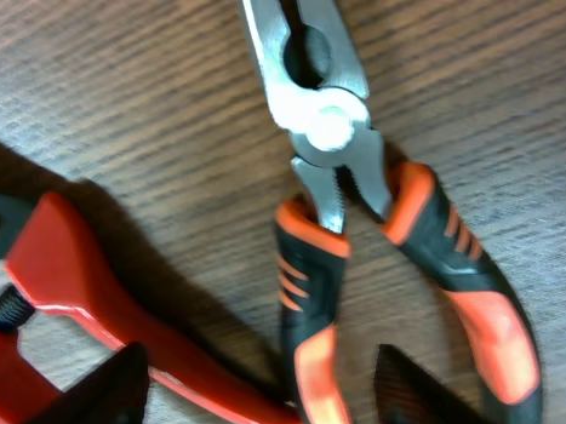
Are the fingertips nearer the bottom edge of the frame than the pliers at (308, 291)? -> Yes.
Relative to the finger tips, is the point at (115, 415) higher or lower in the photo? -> Lower.
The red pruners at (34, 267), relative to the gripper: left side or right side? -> Left.
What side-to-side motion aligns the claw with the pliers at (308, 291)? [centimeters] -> Right: 1.1 cm.
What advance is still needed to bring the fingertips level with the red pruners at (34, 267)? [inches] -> Around 0.4 in.
